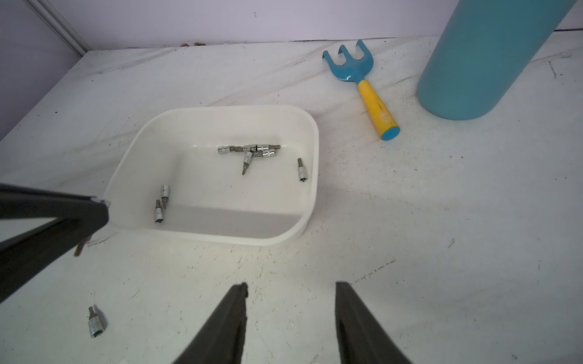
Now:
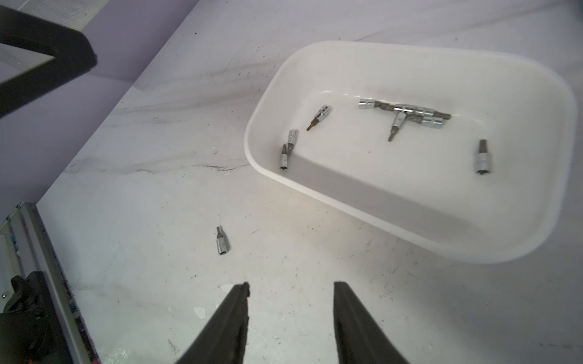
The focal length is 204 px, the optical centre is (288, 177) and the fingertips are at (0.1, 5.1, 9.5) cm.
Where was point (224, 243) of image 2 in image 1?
[99, 321]
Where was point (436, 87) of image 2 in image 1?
[263, 130]
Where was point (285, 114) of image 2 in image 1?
[154, 172]
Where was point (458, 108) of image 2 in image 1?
[282, 140]
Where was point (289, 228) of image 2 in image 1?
[170, 276]
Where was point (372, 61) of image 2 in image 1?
[215, 119]
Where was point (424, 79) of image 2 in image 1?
[253, 126]
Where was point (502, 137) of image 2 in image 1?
[308, 154]
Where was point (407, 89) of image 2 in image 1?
[249, 134]
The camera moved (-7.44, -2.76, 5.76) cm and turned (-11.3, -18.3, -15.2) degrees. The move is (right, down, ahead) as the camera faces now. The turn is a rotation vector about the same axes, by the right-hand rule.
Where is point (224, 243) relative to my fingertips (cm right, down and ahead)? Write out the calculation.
Same point in image 1: (99, 321)
Lens distortion: small
Without the rotation = (99, 321) rotated by (11.3, 18.3, 15.2) degrees = (187, 215)
Parallax in x = 187 - 224 = -37 px
Pixels from centre = 187 - 288 = -101 px
Depth = (focal length * move right - pixels from centre * move ahead) / parallax = (204 * (-7.44) - (-101) * 5.76) / (-37) = (-1517.76 - (-581.76)) / (-37) = -936 / (-37) = 25.3 cm
Right of the camera ~ -7.9 cm
Down from the camera ~ 7.6 cm
From the fingertips = (right, down, depth) - fingertips = (-7.9, 7.6, 25.3) - (0.1, 5.1, 9.5) = (-8.0, 2.5, 15.8) cm
Would closing now pinch that exact spot? no
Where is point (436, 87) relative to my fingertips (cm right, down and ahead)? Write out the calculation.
Same point in image 1: (263, 130)
Lens distortion: small
Without the rotation = (263, 130) rotated by (11.3, 18.3, 15.2) degrees = (349, 87)
Parallax in x = 349 - 436 = -87 px
Pixels from centre = 349 - 288 = 61 px
Depth = (focal length * move right - pixels from centre * move ahead) / parallax = (204 * (-7.44) - 61 * 5.76) / (-87) = (-1517.76 - 351.36) / (-87) = -1869.12 / (-87) = 21.5 cm
Right of the camera ~ 15.7 cm
Down from the camera ~ -8.9 cm
From the fingertips = (right, down, depth) - fingertips = (15.7, -8.9, 21.5) - (0.1, 5.1, 9.5) = (15.6, -14.0, 12.0) cm
Would closing now pinch that exact spot? no
